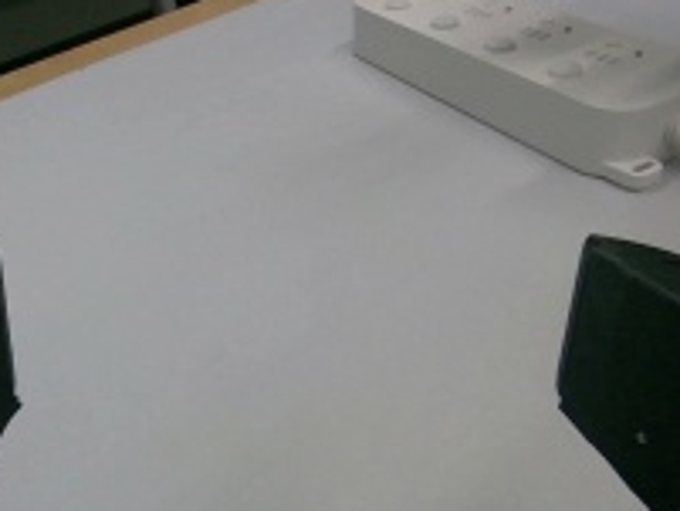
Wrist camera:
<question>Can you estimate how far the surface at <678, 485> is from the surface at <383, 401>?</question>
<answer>roughly 0.148 meters</answer>
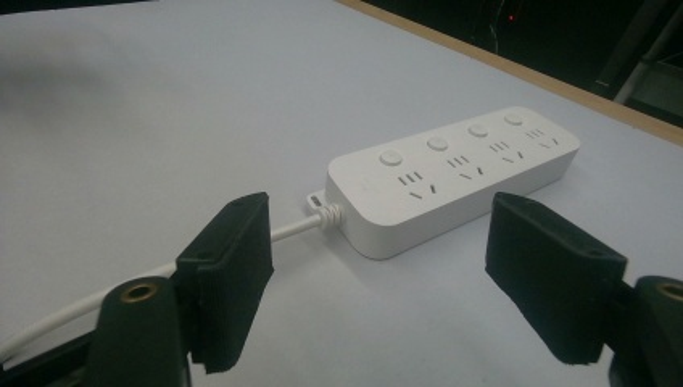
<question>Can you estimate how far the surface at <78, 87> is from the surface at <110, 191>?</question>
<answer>roughly 0.162 meters</answer>
